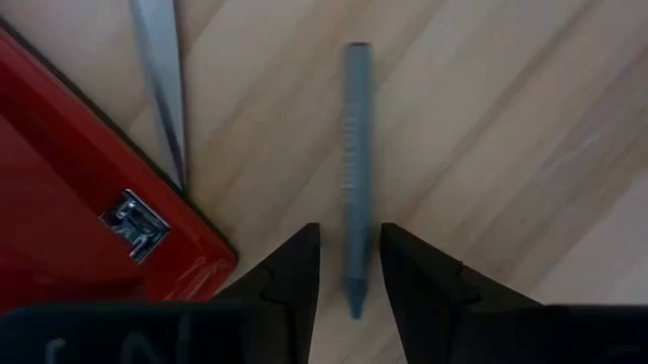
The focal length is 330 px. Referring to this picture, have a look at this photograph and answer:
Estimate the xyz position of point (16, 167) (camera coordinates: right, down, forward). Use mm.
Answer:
(-66, -4, 69)

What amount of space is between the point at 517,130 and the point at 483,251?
0.041 metres

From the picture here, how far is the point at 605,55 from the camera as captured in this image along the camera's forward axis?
0.104m

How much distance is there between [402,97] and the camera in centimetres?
10.5

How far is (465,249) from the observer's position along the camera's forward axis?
0.108 m

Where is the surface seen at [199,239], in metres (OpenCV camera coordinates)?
(-0.038, 0.016, 0.099)

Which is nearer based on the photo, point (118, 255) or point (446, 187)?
point (118, 255)

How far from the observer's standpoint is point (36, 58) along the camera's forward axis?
0.342 ft

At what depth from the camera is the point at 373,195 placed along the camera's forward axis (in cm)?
10.7

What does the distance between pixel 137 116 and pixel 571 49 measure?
0.463 feet

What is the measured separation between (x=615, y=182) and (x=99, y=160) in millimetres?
160

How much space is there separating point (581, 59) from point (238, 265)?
13.0 cm

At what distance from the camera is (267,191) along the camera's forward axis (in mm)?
107

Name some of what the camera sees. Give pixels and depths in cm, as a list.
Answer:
- scissor blade (163,81): 10.3 cm
- grey crayon (354,152): 10.5 cm

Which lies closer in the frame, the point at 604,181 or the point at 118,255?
the point at 118,255

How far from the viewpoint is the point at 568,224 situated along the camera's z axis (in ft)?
0.352

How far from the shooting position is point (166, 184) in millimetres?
102
